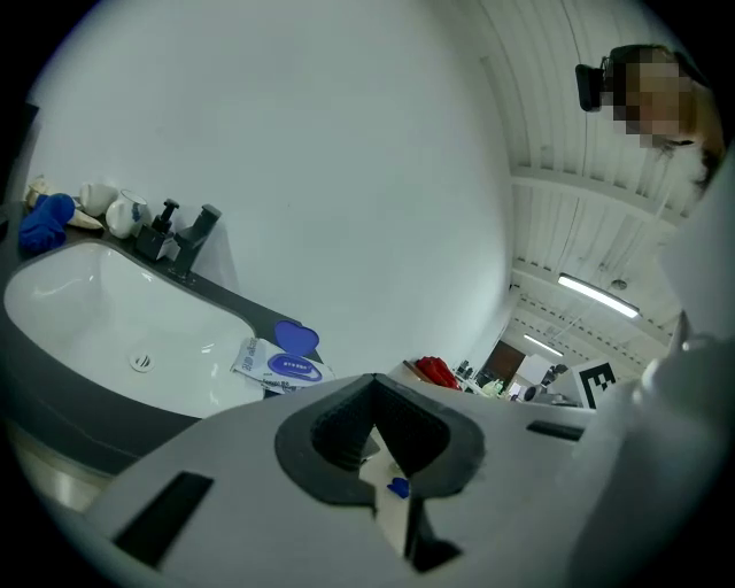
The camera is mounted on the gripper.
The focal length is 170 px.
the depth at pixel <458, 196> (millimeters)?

Close to 867mm.

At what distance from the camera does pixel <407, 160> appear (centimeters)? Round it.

Roughly 58cm.

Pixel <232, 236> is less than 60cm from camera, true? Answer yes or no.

yes

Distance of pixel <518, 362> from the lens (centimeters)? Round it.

Approximately 439cm.

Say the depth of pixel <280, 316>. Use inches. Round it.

Pixel <280, 316> sits about 21in away.

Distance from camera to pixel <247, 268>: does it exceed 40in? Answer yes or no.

no

